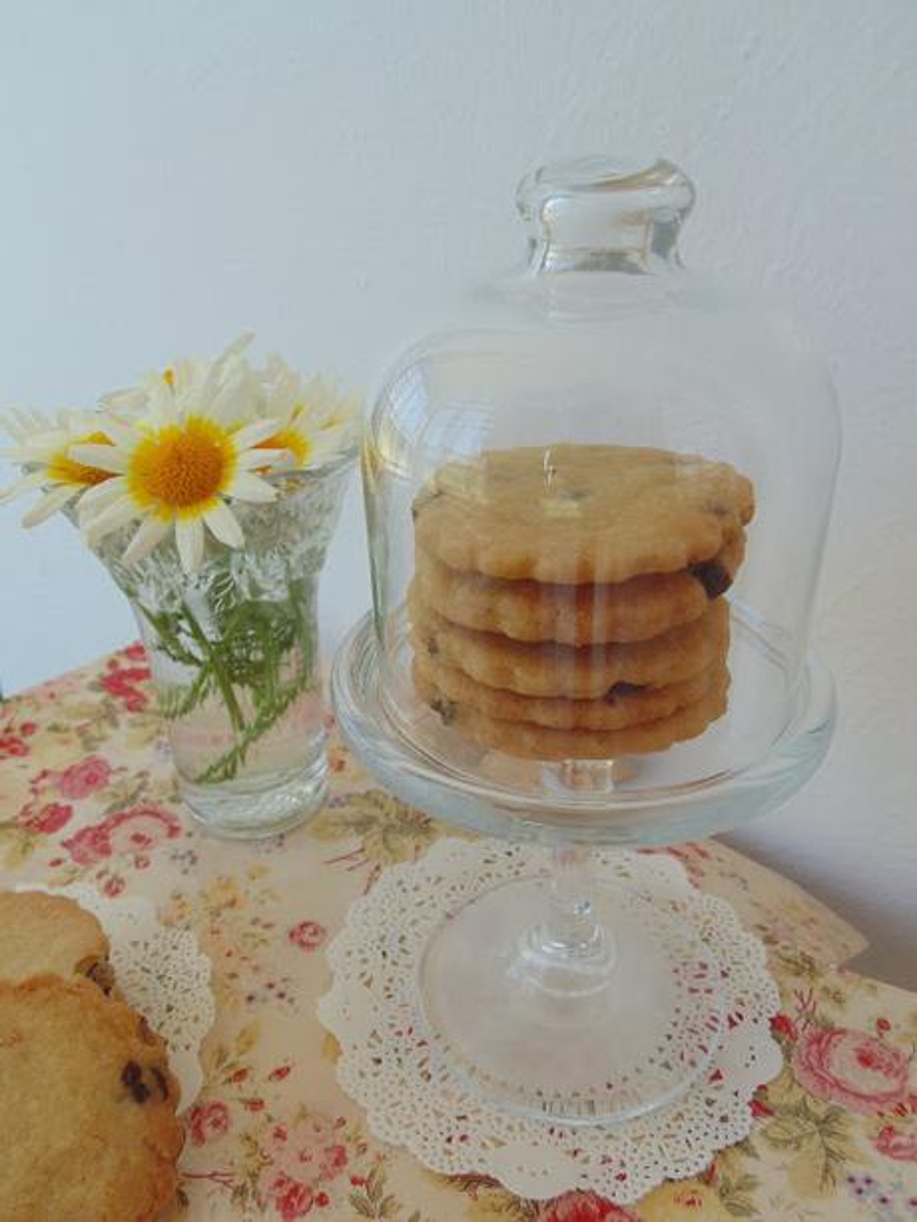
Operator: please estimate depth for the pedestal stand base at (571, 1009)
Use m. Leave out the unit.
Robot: 0.375
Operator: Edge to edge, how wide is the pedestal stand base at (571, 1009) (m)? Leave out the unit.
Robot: 0.074
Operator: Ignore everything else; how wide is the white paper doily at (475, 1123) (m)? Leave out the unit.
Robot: 0.105
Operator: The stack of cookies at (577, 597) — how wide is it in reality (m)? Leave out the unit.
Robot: 0.070
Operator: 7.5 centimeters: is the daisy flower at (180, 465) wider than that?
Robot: No
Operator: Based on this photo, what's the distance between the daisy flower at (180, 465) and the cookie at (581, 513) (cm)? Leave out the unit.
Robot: 9.8
